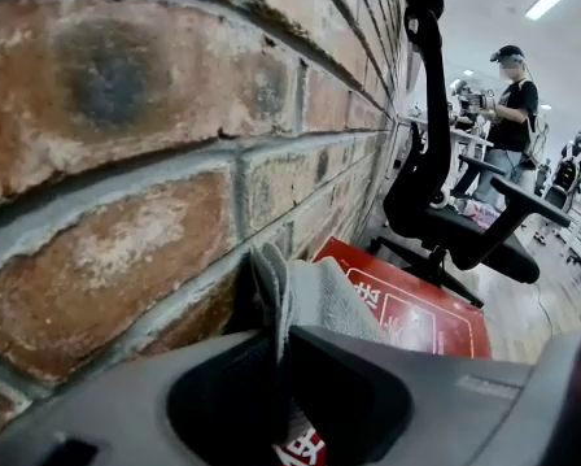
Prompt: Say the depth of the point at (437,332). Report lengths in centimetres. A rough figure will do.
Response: 13 cm

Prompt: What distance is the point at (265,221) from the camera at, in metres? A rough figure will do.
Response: 0.13 m

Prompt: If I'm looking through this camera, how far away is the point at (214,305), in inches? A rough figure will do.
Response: 4 in

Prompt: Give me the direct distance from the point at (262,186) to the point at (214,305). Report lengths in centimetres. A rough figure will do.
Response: 8 cm

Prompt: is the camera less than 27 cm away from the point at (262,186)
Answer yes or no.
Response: yes

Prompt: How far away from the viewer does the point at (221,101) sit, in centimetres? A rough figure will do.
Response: 7 cm

